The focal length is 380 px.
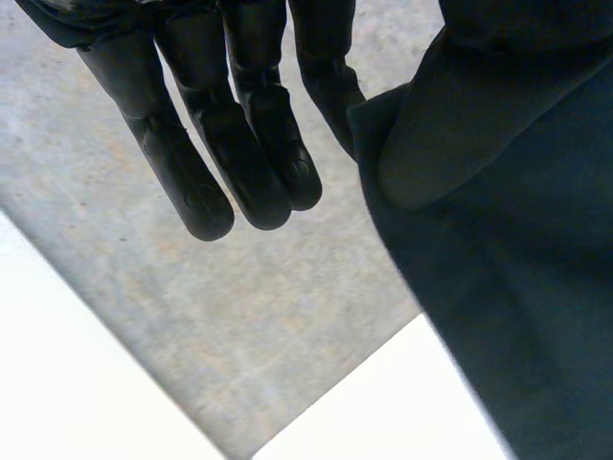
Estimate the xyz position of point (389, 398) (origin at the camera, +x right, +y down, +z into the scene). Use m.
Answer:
(0.128, 0.257, 0.584)

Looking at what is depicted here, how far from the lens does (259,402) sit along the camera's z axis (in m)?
0.721

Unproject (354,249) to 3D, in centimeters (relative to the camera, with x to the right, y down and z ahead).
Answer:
(9.1, 3.2, 72.3)

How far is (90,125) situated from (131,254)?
241 mm

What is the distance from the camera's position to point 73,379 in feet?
2.049

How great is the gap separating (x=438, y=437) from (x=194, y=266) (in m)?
0.478

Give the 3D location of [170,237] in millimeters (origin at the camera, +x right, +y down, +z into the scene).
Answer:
(-252, 7, 688)

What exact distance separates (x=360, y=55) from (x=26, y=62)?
0.590 meters

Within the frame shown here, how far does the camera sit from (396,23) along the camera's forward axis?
2.319 feet

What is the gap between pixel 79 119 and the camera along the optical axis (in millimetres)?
659

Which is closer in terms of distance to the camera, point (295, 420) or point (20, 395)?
point (20, 395)

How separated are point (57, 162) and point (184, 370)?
440 mm

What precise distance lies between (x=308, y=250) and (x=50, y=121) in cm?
51.3

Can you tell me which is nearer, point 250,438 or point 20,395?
point 20,395

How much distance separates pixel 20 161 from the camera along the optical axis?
0.654 meters

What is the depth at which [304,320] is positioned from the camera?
28.39 inches

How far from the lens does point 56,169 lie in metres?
0.661

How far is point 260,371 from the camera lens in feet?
2.357

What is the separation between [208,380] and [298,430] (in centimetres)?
19.1

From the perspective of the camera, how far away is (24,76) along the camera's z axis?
64.5 cm
